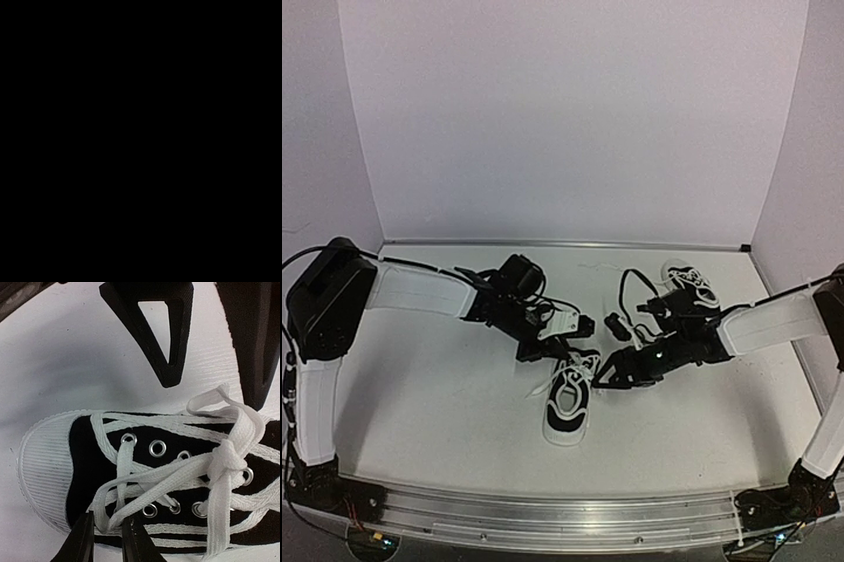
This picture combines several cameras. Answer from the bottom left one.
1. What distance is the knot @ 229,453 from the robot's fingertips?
6.6 centimetres
